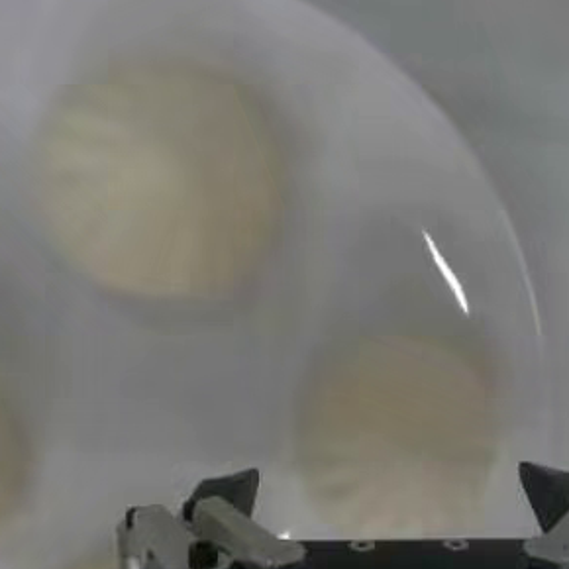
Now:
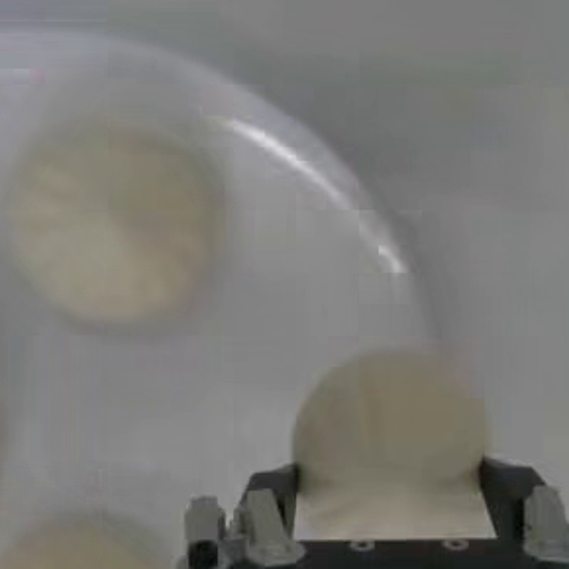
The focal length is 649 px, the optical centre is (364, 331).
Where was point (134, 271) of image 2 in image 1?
[188, 241]
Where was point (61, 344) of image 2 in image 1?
[103, 332]
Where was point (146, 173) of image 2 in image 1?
[200, 119]
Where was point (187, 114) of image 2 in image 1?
[250, 44]
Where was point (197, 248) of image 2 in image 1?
[262, 211]
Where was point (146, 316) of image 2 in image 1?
[203, 296]
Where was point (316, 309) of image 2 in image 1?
[404, 282]
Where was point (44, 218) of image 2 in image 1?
[77, 176]
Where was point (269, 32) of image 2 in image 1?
out of view
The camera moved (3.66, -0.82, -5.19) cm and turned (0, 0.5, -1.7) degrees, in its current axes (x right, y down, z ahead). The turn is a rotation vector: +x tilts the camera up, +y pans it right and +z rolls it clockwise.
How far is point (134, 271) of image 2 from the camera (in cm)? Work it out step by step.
In image 1: (188, 241)
Lens distortion: small
Without the rotation = (188, 241) rotated by (0, -0.5, 1.7) degrees = (185, 236)
Parallax in x = 185 - 134 = 51 px
Pixels from centre = 185 - 364 = -179 px
Depth = (focal length × move right - pixels from centre × move ahead) / parallax = (649 × 3.66 - (-179) × (-5.19)) / 51 = (2375.34 - 929.01) / 51 = 1446.33 / 51 = 28.4 cm
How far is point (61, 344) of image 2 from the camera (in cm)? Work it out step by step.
In image 1: (103, 332)
Lens distortion: small
Without the rotation = (103, 332) rotated by (0, -0.5, 1.7) degrees = (96, 324)
Parallax in x = 96 - 61 = 35 px
Pixels from centre = 96 - 364 = -268 px
Depth = (focal length × move right - pixels from centre × move ahead) / parallax = (649 × 3.66 - (-268) × (-5.19)) / 35 = (2375.34 - 1390.92) / 35 = 984.42 / 35 = 28.1 cm
